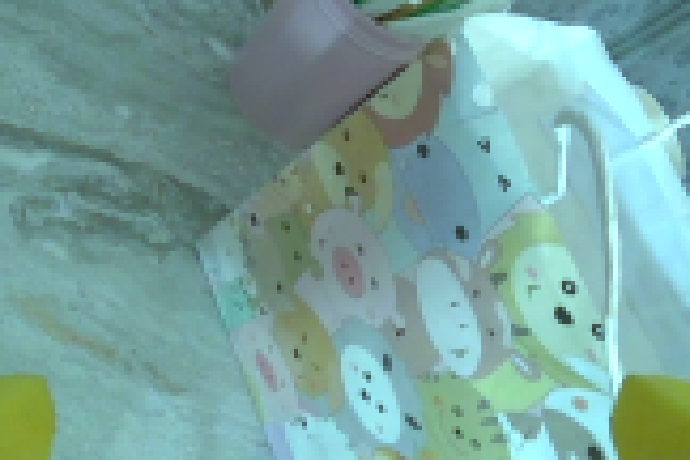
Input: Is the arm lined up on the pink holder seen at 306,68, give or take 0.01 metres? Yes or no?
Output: No
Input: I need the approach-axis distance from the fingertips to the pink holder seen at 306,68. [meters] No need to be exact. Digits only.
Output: 0.34
